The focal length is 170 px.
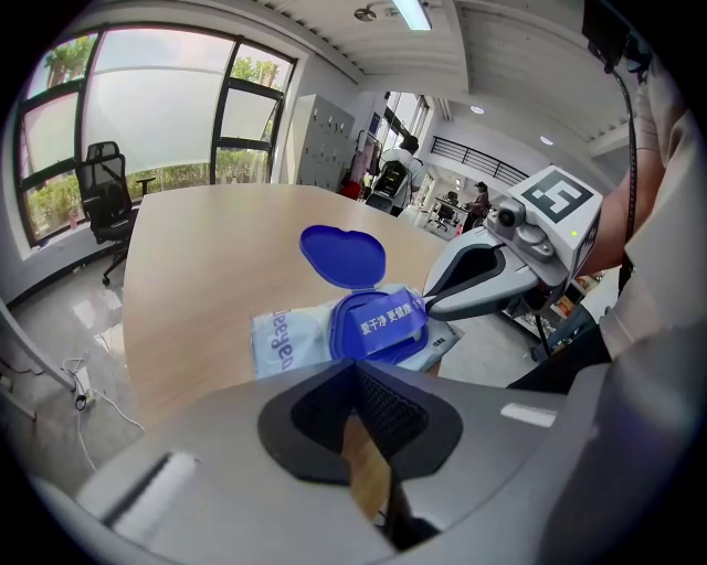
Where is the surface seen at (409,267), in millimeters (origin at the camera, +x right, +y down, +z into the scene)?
(135, -25, 379)

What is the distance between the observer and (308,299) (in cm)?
21.1

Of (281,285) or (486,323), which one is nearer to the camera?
(281,285)

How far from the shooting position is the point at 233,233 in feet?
0.975

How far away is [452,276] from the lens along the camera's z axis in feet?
0.505

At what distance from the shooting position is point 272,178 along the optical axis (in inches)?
95.25

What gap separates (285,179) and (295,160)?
356mm

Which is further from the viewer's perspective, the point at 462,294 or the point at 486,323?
the point at 486,323

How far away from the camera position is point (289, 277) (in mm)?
237

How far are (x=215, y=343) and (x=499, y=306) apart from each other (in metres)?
0.263

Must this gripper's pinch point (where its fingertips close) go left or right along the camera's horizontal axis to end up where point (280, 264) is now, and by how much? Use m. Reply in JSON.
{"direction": "left", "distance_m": 0.124}

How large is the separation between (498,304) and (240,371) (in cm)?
23.1

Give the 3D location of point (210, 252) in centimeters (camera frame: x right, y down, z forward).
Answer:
(-23.9, -4.4, 23.0)

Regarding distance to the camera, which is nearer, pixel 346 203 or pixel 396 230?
pixel 396 230

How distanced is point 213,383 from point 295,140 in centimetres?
284.3

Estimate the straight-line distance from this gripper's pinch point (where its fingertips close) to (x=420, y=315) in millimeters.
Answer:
62

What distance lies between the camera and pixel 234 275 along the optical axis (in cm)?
20.8

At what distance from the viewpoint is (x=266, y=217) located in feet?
1.308

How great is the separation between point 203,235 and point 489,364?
7.019 ft

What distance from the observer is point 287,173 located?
7.272ft

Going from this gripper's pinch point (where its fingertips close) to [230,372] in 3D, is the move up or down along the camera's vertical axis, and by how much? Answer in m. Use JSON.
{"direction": "down", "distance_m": 0.028}

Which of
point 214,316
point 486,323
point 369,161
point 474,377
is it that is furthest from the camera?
point 369,161

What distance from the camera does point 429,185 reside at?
453.3 centimetres

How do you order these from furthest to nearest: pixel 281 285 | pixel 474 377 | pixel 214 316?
pixel 474 377
pixel 281 285
pixel 214 316

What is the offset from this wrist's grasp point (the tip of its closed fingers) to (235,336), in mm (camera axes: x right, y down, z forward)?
(-124, 5, 32)

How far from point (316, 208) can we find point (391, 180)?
1565 millimetres

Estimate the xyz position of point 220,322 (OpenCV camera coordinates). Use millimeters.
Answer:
(-140, 48, 147)
